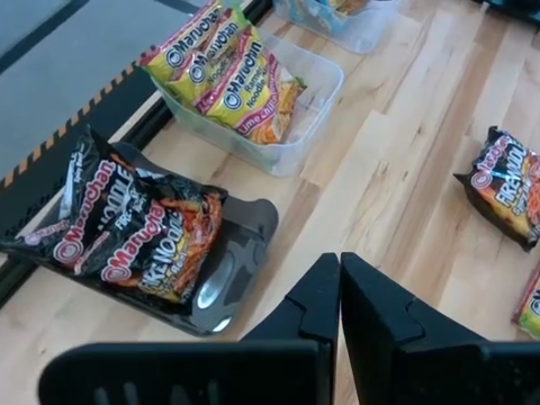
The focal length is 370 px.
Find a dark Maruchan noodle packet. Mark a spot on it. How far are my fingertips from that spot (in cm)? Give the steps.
Where the fingertips would meet: at (337, 269), depth ≈ 11.0 cm
Dark Maruchan noodle packet: at (146, 253), depth ≈ 32.2 cm
Forward = object depth - fingertip depth = 32.2 - 11.0 = 21.2 cm
Right of the fingertips ≈ -14.9 cm
Down from the fingertips ≈ 2.3 cm
Total distance = √(forward² + right² + down²) = √(21.2² + (-14.9)² + 2.3²) = 26.0 cm
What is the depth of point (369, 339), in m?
0.074
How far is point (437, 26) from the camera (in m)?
0.617
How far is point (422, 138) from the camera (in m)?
0.503
